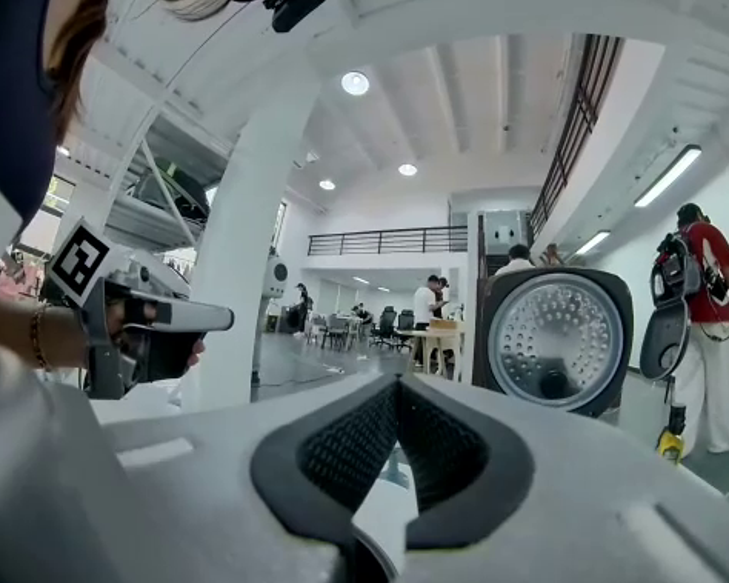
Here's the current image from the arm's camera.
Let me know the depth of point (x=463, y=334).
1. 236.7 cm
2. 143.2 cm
1. 236.7 cm
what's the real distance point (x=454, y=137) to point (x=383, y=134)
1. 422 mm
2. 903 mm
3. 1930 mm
3. 1930 mm
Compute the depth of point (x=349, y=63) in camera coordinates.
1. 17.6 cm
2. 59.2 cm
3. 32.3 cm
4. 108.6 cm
4. 108.6 cm
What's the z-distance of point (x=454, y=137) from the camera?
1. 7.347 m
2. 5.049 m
2. 5.049 m
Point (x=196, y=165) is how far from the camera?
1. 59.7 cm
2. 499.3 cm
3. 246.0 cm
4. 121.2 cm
4. 121.2 cm
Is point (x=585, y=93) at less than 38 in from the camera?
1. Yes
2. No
2. No
